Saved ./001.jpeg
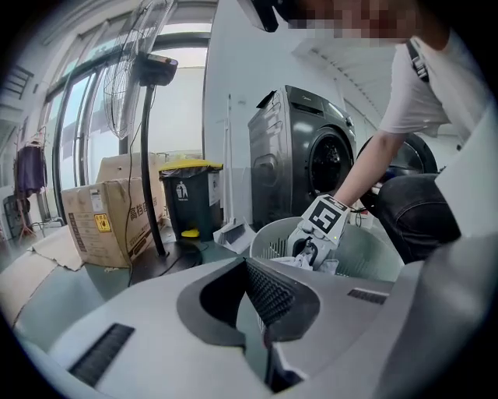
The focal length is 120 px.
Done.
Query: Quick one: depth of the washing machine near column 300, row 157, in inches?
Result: The estimated depth of the washing machine near column 300, row 157 from the camera is 17.4 inches.
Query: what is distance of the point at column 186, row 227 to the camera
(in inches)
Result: The estimated depth of the point at column 186, row 227 from the camera is 30.7 inches.
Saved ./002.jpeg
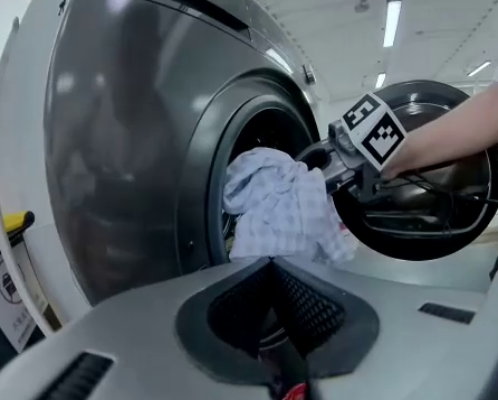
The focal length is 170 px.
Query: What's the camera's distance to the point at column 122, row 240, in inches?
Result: In camera coordinates, the point at column 122, row 240 has a depth of 3.8 inches.
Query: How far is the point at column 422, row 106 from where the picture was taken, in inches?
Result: From where the picture was taken, the point at column 422, row 106 is about 8.8 inches away.
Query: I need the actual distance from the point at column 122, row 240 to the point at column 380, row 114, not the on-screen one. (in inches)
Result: Measured in 3D, the distance from the point at column 122, row 240 to the point at column 380, row 114 is 10.5 inches.
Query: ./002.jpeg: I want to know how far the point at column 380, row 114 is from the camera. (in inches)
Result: Seen from the camera, the point at column 380, row 114 lies at a depth of 5.6 inches.
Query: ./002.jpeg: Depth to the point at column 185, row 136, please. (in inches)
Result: The point at column 185, row 136 lies at roughly 4.9 inches from the camera.
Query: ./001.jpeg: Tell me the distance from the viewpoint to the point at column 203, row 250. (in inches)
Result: The estimated depth of the point at column 203, row 250 from the camera is 26.4 inches.
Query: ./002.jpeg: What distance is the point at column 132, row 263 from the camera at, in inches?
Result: The range from the camera to the point at column 132, row 263 is 4.0 inches.
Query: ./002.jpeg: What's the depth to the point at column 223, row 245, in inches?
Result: The camera's distance to the point at column 223, row 245 comes out to 6.5 inches.
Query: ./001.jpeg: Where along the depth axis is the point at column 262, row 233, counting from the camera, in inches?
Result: Looking through the camera, the point at column 262, row 233 is about 12.1 inches away.
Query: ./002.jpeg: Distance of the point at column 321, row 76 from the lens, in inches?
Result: The point at column 321, row 76 is at a depth of 136.0 inches.
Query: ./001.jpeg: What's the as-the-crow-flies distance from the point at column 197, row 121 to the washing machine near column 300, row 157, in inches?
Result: The real-world distance between the point at column 197, row 121 and the washing machine near column 300, row 157 is approximately 48.2 inches.
